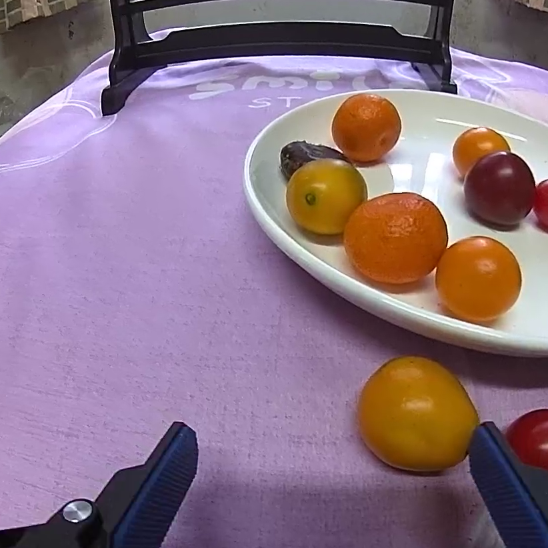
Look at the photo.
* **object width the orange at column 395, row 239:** 0.044 m
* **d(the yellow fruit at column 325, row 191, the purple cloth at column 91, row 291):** 0.122 m
